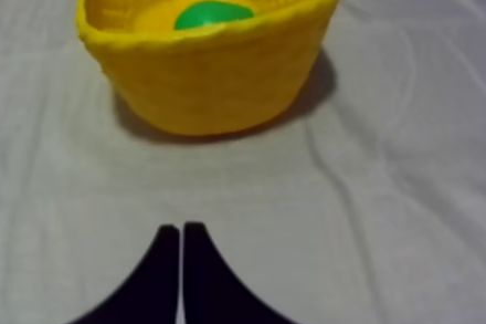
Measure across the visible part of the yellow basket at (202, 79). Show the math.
Real span ≈ 16.1 cm
Edge pixels: (77, 32), (325, 32)
Apparent span = 325 - 77 = 248 px
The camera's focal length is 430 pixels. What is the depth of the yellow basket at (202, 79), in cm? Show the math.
Distance from the camera = focal length · real span / apparent span = 430 · 16.1 / 248 = 27.9 cm
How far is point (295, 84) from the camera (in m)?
0.307
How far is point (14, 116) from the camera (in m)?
0.367
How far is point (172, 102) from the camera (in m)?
0.286
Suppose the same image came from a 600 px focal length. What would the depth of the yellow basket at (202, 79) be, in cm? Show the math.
Distance from the camera = focal length · real span / apparent span = 600 · 16.1 / 248 = 39.0 cm
